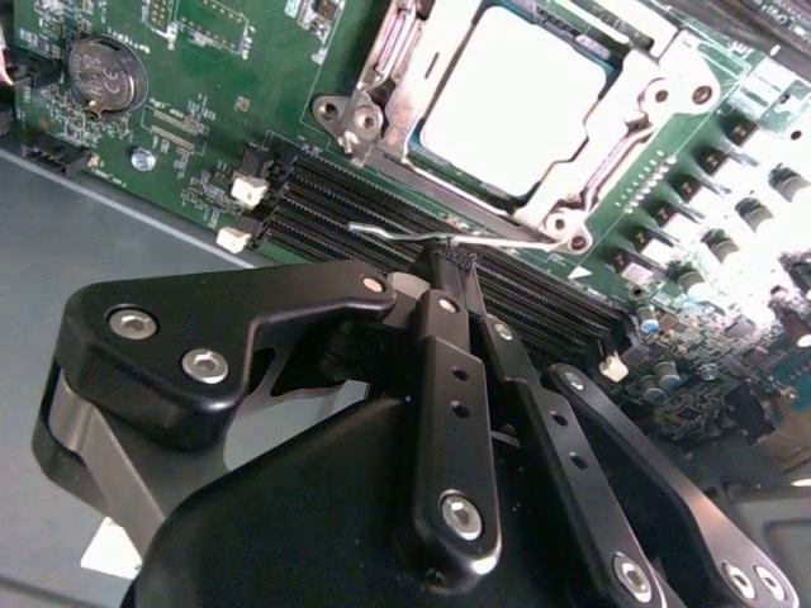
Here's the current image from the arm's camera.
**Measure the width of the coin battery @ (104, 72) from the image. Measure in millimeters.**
I'd say 23 mm.

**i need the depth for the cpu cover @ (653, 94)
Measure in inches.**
Somewhere near 5.4 in.

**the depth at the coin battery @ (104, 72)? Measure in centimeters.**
It's roughly 15.1 cm from the lens.

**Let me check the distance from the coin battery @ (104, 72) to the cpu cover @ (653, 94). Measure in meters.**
Straight line: 0.161 m.

